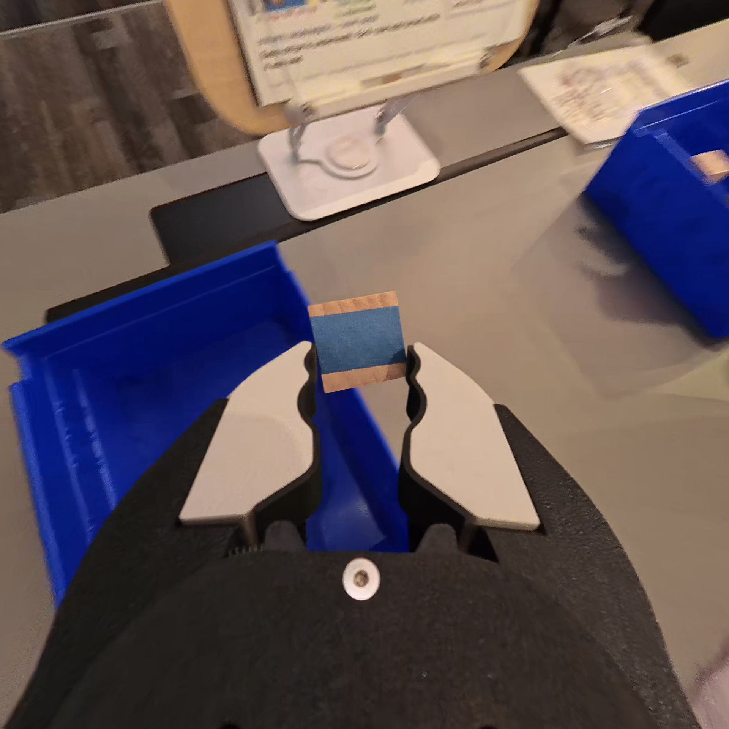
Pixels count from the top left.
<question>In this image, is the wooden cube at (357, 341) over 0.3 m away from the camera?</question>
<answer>No</answer>
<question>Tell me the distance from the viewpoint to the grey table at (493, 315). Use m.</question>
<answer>0.376 m</answer>
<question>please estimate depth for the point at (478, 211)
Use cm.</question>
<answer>42.8 cm</answer>
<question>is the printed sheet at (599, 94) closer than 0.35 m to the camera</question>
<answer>No</answer>
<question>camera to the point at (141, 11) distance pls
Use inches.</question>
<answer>66.6 in</answer>
